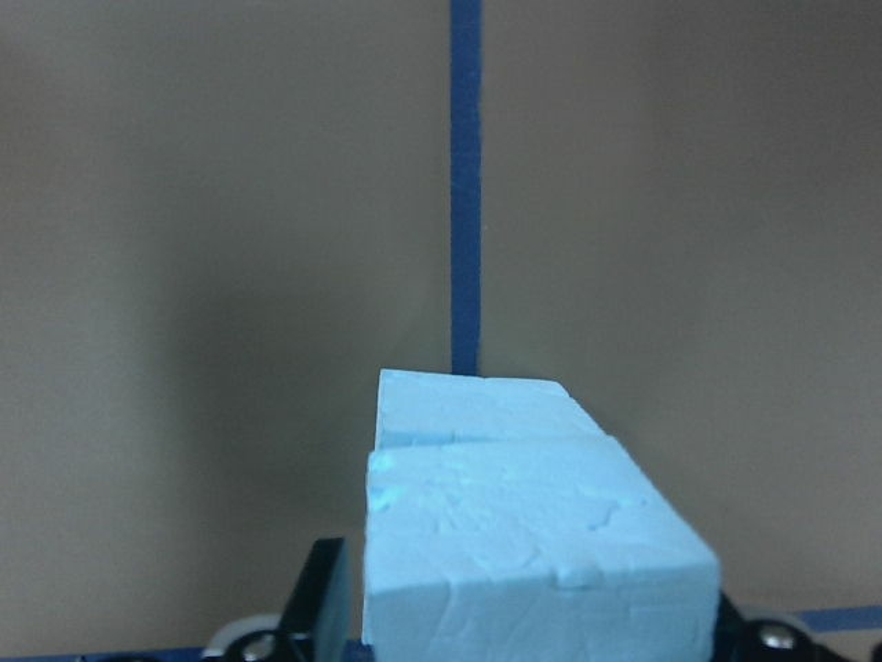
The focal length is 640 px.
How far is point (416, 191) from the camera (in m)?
0.210
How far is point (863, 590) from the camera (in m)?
0.248
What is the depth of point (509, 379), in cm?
22.1
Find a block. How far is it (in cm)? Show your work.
Pixel: (423, 407)
Endpoints: (378, 408), (580, 408)
Apparent size = 580 - 378 = 202 px
Physical size ≈ 6.3 cm
Distance = focal length · physical size / apparent size = 640 · 6.3 / 202 = 20.0 cm
